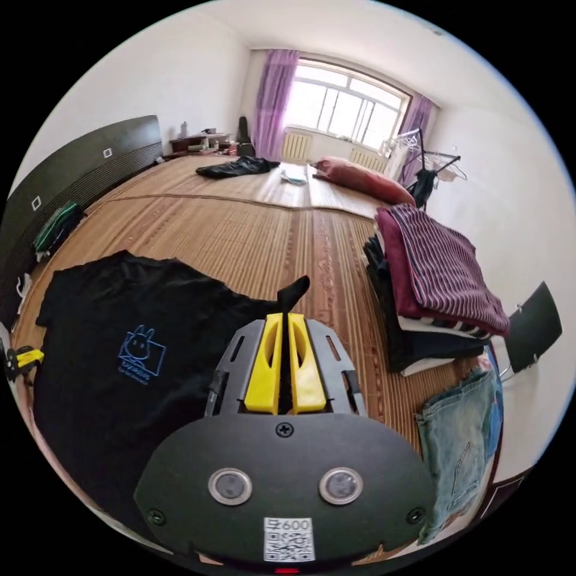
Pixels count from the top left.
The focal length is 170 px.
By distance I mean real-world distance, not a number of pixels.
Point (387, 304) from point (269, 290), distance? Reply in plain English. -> Looks like 334 mm.
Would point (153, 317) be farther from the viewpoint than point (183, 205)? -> no
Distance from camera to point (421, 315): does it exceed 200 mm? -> yes
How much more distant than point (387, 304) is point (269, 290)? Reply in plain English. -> 78 mm.
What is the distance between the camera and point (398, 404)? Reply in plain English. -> Close to 315 mm.
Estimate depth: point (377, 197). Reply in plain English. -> The camera is 1221 mm from point (377, 197).
